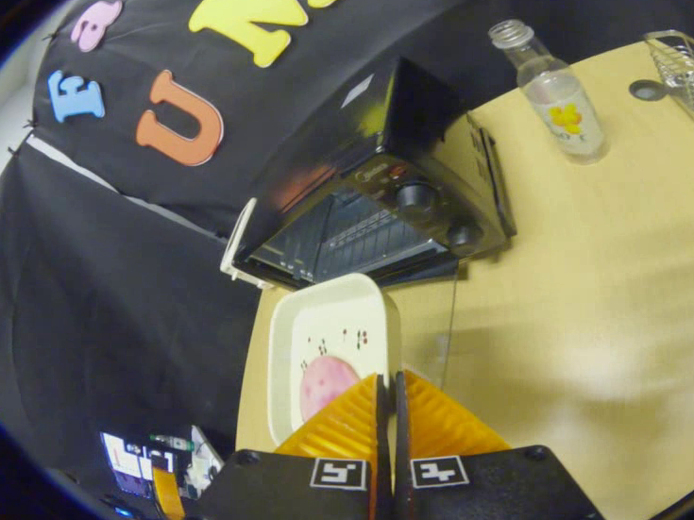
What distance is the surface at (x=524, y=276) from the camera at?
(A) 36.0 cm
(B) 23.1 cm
B

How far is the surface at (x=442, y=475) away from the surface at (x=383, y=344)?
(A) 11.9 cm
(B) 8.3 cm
B

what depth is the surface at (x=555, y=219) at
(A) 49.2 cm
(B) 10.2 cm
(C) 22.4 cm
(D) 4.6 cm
C

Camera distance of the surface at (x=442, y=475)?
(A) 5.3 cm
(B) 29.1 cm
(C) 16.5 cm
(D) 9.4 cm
A

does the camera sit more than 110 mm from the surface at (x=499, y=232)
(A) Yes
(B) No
A

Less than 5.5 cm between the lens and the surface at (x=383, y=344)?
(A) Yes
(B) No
B

